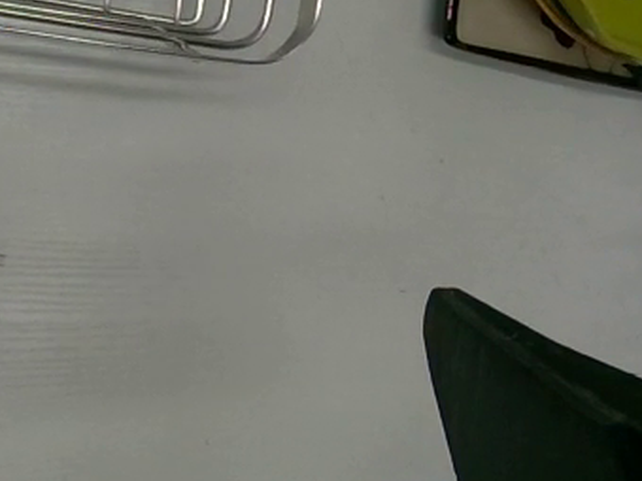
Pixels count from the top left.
> Left or right: where is the square plate at pixel (482, 6) relative to the jaws?
right
> tcp to the square plate at pixel (482, 6) along the approach axis, how far
about 229 millimeters
